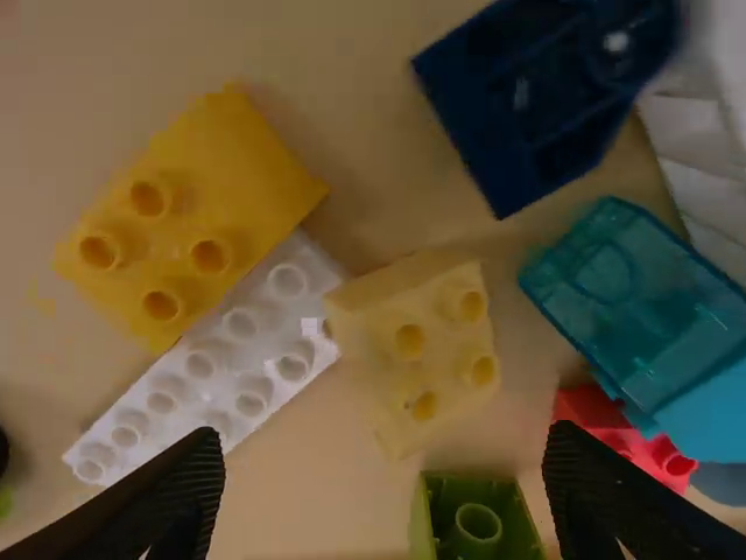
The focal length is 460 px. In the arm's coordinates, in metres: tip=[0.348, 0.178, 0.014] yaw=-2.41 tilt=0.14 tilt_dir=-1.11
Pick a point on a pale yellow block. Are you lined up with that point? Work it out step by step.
Pale yellow block: at (410, 351)
Where the gripper would land: (383, 416)
Error right in the picture ≈ 0.006 m
Error up in the picture ≈ 0.016 m
Picture right, in the arm's axes = (cos(yaw), sin(yaw)) = (cos(-2.41), sin(-2.41)) = (-0.744, -0.668)
Picture up, in the arm's axes = (-sin(yaw), cos(yaw)) = (0.668, -0.744)
Move = error right × picture right + error up × picture up = 0.006 × (-0.744, -0.668) + 0.016 × (0.668, -0.744) = (0.006, -0.016) m
Goal = tip + move = (0.348, 0.178) + (0.006, -0.016) = (0.354, 0.162) m
Length of the move = √(0.006² + (-0.016)²) = 0.017 m
Lined up (within 0.02 m)? 0.017 < 0.02, so yes
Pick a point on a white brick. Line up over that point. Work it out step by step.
White brick: at (223, 363)
Where the gripper would land: (383, 416)
Error right in the picture ≈ -0.042 m
Error up in the picture ≈ 0.004 m
Picture right, in the arm's axes = (cos(yaw), sin(yaw)) = (cos(-2.41), sin(-2.41)) = (-0.744, -0.668)
Picture up, in the arm's axes = (-sin(yaw), cos(yaw)) = (0.668, -0.744)
Move = error right × picture right + error up × picture up = -0.042 × (-0.744, -0.668) + 0.004 × (0.668, -0.744) = (0.034, 0.025) m
Goal = tip + move = (0.348, 0.178) + (0.034, 0.025) = (0.382, 0.203) m
Length of the move = √(0.034² + 0.025²) = 0.042 m
Lined up before moving (within 0.02 m)? 0.042 ≥ 0.02, so no
